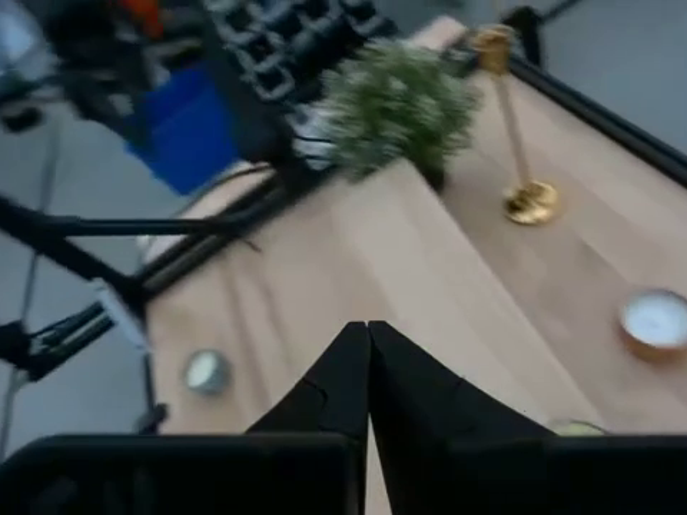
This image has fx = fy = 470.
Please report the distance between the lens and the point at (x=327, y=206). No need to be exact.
Somewhere near 53 cm.
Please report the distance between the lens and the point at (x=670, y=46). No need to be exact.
Somewhere near 166 cm.
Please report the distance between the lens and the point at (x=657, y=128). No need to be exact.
Somewhere near 151 cm.
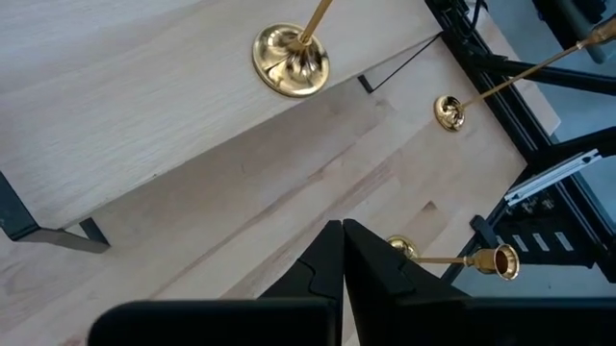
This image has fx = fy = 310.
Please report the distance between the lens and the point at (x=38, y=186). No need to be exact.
Somewhere near 17 cm.
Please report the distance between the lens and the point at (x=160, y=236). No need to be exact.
Somewhere near 32 cm.
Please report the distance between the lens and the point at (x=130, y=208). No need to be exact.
Somewhere near 32 cm.
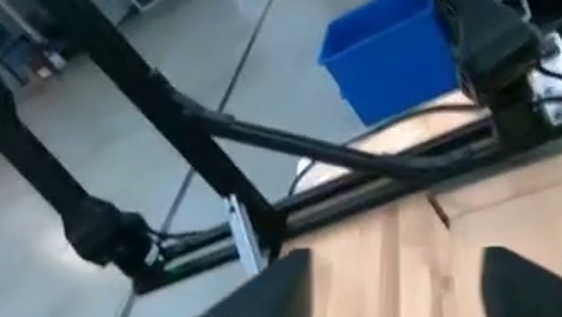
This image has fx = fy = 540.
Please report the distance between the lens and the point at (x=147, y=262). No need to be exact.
Somewhere near 86 cm.
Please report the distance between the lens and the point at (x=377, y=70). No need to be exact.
Somewhere near 226 cm.
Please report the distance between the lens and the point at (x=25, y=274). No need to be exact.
Somewhere near 368 cm.
